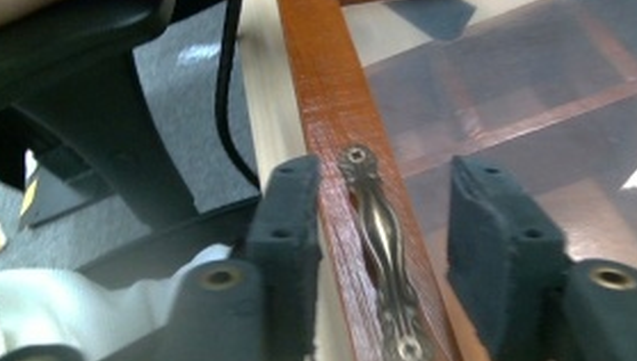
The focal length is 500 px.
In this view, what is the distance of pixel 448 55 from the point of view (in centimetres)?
19.3

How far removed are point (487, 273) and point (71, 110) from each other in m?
0.398

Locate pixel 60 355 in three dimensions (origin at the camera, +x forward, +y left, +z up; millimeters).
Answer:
(62, 31, -21)

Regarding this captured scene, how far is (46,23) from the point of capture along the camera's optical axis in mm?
354

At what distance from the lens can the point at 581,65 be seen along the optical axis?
18.9 centimetres

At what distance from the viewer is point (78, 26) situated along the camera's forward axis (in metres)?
0.340

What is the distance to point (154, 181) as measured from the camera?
49.5cm

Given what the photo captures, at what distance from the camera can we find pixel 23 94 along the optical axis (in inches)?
14.48

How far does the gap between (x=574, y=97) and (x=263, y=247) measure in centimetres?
15.4

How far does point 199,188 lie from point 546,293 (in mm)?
1334

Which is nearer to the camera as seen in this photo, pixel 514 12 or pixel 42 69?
pixel 514 12

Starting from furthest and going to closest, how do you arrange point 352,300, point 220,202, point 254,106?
point 220,202 → point 254,106 → point 352,300

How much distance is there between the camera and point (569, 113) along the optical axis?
17.8cm

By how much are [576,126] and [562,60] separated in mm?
32

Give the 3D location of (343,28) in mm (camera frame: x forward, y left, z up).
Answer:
(193, -10, 60)

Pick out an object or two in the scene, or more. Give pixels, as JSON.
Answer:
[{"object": "brass handle", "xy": [377, 225]}]

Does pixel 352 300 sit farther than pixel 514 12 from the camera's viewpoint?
No

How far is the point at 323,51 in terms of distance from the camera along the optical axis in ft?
0.607
